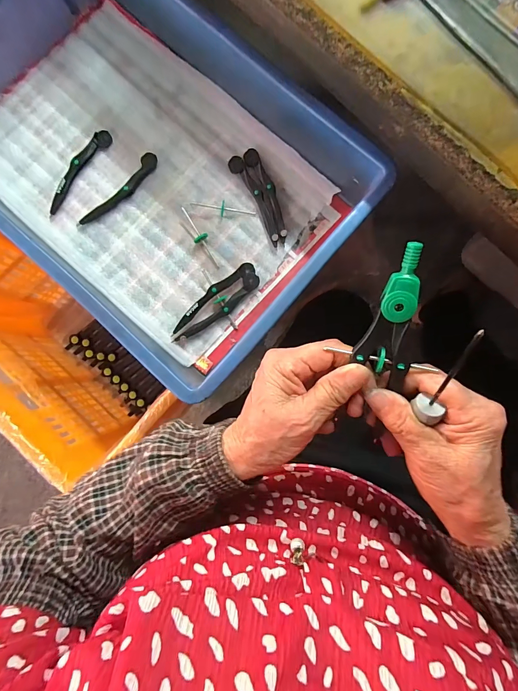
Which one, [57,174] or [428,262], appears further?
[428,262]

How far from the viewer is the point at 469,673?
0.17 m

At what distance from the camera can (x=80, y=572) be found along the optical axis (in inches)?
9.14

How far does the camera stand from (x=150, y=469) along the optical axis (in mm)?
229

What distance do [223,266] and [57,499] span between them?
0.886ft

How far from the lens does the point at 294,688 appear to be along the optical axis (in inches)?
6.08

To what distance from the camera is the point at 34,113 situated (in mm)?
387

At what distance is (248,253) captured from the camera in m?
0.37

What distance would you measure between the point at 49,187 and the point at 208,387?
0.995 ft

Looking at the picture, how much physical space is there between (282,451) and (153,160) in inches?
13.79

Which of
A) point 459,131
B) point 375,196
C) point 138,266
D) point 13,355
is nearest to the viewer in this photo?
point 459,131

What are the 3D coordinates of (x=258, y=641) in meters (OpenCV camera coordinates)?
(0.000, 0.151, 0.168)

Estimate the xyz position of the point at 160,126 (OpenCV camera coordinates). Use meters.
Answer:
(-0.115, -0.255, 0.383)

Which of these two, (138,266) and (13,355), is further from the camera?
(13,355)

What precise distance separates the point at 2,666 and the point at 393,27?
1.544 ft

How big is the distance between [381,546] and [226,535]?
117mm

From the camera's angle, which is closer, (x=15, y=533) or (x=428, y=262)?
(x=15, y=533)

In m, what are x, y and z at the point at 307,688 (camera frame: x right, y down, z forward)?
(0.023, 0.163, 0.156)

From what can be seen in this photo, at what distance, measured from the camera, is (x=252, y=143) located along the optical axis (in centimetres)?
37.8

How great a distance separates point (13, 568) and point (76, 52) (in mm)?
534

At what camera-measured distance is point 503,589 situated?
213 millimetres

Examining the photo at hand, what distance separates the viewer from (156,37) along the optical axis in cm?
38.8

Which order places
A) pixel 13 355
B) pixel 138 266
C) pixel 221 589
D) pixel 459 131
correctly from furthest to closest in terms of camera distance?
pixel 13 355 → pixel 138 266 → pixel 459 131 → pixel 221 589
